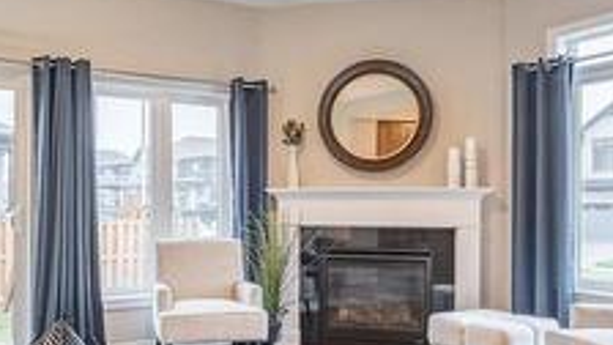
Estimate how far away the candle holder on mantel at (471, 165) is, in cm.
448.8
